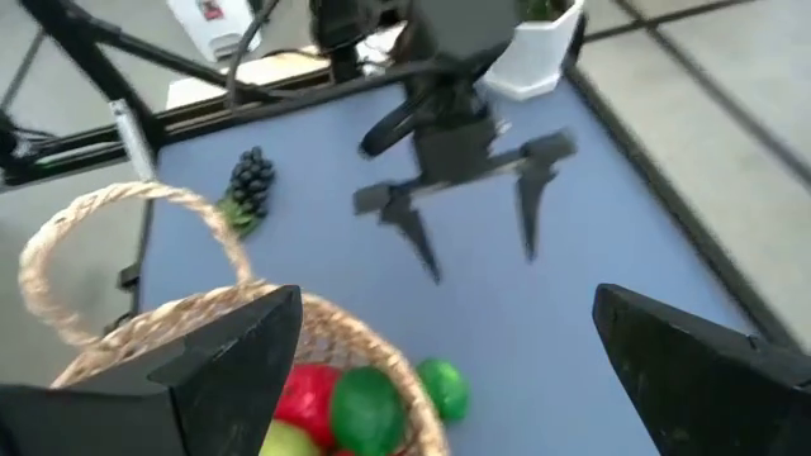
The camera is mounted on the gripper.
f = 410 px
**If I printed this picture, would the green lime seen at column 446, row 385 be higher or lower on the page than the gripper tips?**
lower

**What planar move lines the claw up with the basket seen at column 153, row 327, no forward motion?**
left by 0.209 m; down by 0.127 m

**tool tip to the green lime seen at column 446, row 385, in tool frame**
right by 0.029 m; down by 0.239 m; forward by 0.239 m

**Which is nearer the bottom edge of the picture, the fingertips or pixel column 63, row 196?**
the fingertips

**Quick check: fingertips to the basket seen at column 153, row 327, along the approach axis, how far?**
0.174 m

